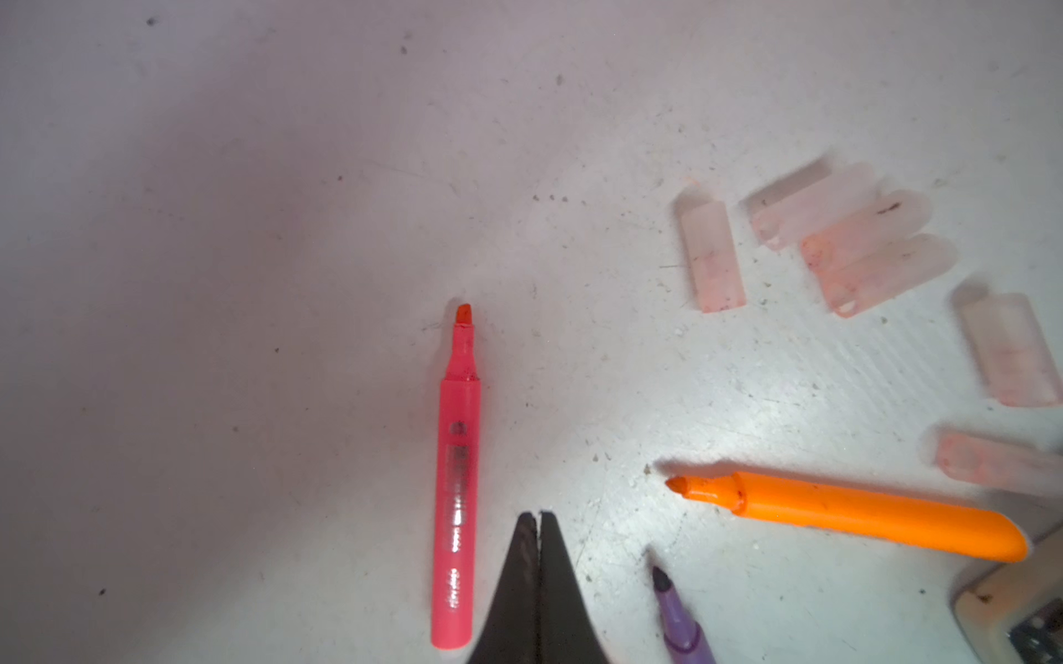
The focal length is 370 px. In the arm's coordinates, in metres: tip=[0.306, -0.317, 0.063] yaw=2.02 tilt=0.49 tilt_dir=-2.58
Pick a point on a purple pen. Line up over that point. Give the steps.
Purple pen: pixel (679, 621)
Going straight down, the gripper lands at: (540, 466)
Offset right in the picture ≈ 0.051 m
Offset up in the picture ≈ -0.051 m
Picture right, in the arm's axes = (cos(yaw), sin(yaw)) = (cos(2.02), sin(2.02)) = (-0.434, 0.901)
Picture up, in the arm's axes = (-sin(yaw), cos(yaw)) = (-0.901, -0.434)
Move = offset right × picture right + offset up × picture up = 0.051 × (-0.434, 0.901) + (-0.051) × (-0.901, -0.434) = (0.024, 0.068) m
New position = tip + move = (0.306, -0.317) + (0.024, 0.068) = (0.330, -0.249) m
Distance to move = √(0.024² + 0.068²) = 0.072 m
Lined up to begin with (within 0.02 m)? 0.072 ≥ 0.02, so no
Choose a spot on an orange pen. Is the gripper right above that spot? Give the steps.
Orange pen: pixel (851, 512)
Going straight down, the gripper lands at: (540, 466)
Offset right in the picture ≈ 0.108 m
Offset up in the picture ≈ -0.010 m
Picture right, in the arm's axes = (cos(yaw), sin(yaw)) = (cos(2.02), sin(2.02)) = (-0.434, 0.901)
Picture up, in the arm's axes = (-sin(yaw), cos(yaw)) = (-0.901, -0.434)
Move = offset right × picture right + offset up × picture up = 0.108 × (-0.434, 0.901) + (-0.010) × (-0.901, -0.434) = (-0.038, 0.102) m
New position = tip + move = (0.306, -0.317) + (-0.038, 0.102) = (0.268, -0.215) m
Distance to move = √((-0.038)² + 0.102²) = 0.109 m
Lined up (within 0.02 m)? 0.109 ≥ 0.02, so no
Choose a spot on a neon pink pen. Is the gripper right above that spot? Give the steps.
Neon pink pen: pixel (457, 488)
Going straight down, the gripper lands at: (540, 466)
Offset right in the picture ≈ -0.031 m
Offset up in the picture ≈ -0.006 m
Picture right, in the arm's axes = (cos(yaw), sin(yaw)) = (cos(2.02), sin(2.02)) = (-0.434, 0.901)
Picture up, in the arm's axes = (-sin(yaw), cos(yaw)) = (-0.901, -0.434)
Move = offset right × picture right + offset up × picture up = -0.031 × (-0.434, 0.901) + (-0.006) × (-0.901, -0.434) = (0.019, -0.025) m
New position = tip + move = (0.306, -0.317) + (0.019, -0.025) = (0.325, -0.342) m
Distance to move = √(0.019² + (-0.025)²) = 0.031 m
Lined up (within 0.02 m)? 0.031 ≥ 0.02, so no
